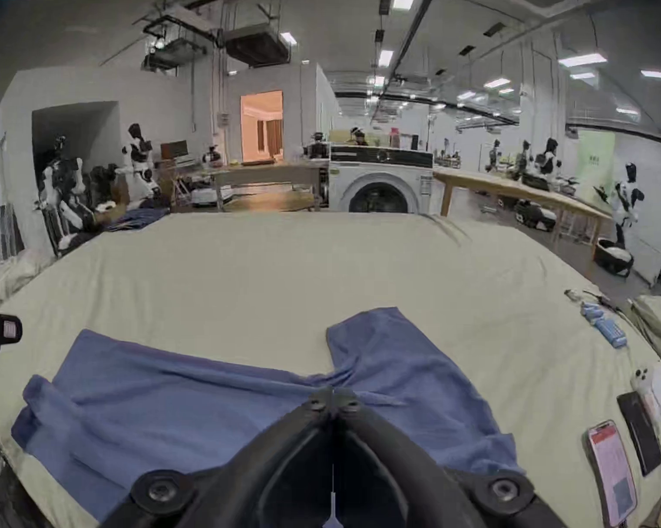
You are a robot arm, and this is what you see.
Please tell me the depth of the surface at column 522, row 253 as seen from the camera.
Maybe 26.2 in.
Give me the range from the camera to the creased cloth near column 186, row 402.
About 9.1 in.
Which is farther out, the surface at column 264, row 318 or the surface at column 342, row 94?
Farther: the surface at column 342, row 94
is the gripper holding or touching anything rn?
nothing clearly gripped
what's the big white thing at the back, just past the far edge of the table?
It's a front-loading washing machine.
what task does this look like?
probably folding laundry
